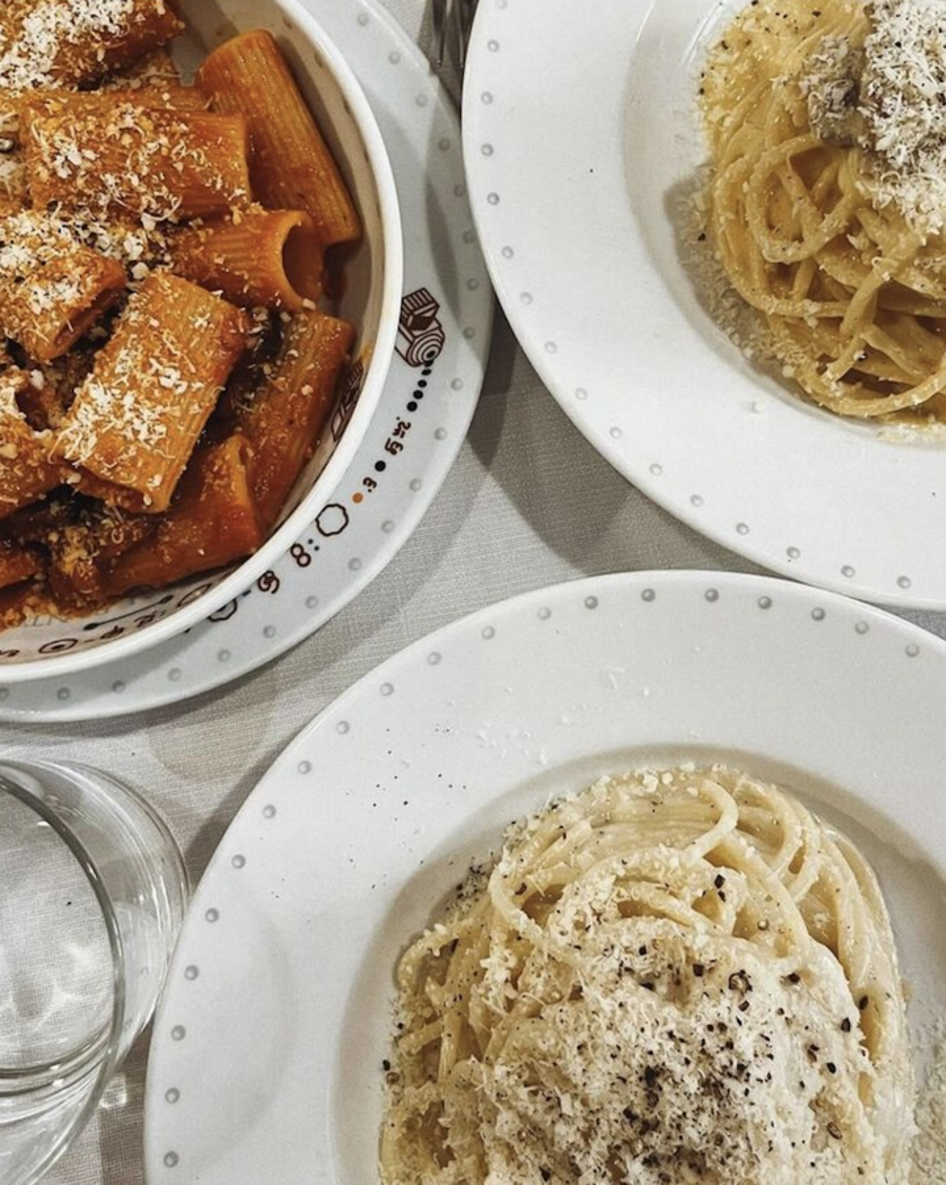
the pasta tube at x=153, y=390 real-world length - 4.6 centimeters
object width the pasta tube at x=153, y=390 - 2.5 centimeters
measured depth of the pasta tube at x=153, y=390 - 36.7 centimeters
